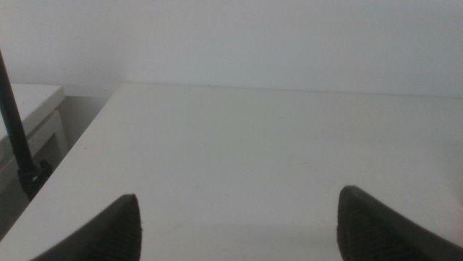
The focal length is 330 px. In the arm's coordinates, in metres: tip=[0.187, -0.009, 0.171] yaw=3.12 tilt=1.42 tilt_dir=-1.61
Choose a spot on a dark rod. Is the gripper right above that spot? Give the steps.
Dark rod: at (18, 138)
Spot straight below the gripper: below the picture
Offset right in the picture ≈ -0.264 m
Offset up in the picture ≈ 0.275 m
Picture right, in the arm's axes = (cos(yaw), sin(yaw)) = (cos(3.12), sin(3.12)) = (-1.000, 0.022)
Picture up, in the arm's axes = (-sin(yaw), cos(yaw)) = (-0.022, -1.000)
Move = offset right × picture right + offset up × picture up = -0.264 × (-1.000, 0.022) + 0.275 × (-0.022, -1.000) = (0.258, -0.281) m
Goal = tip + move = (0.187, -0.009) + (0.258, -0.281) = (0.445, -0.290) m
Length of the move = √(0.258² + (-0.281)²) = 0.381 m
Lined up (within 0.02 m)? 0.381 ≥ 0.02, so no
